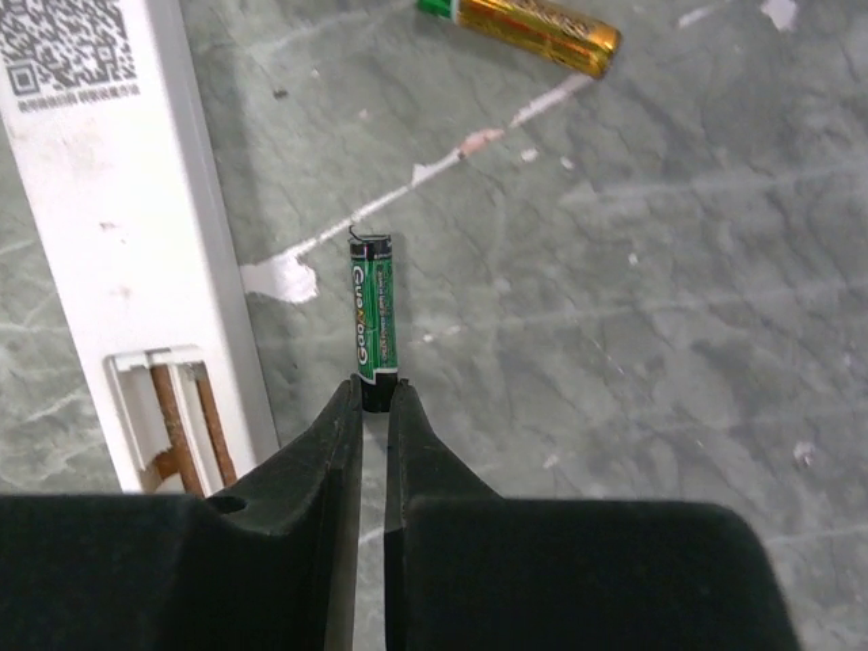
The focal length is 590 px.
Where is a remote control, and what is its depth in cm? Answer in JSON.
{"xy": [107, 204], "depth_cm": 12.0}
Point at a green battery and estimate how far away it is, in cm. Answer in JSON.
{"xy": [372, 319], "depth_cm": 13.8}
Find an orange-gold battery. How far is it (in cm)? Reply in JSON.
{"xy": [535, 30], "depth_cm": 12.0}
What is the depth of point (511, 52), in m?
0.13
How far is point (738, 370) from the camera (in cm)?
15.2
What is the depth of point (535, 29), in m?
0.12
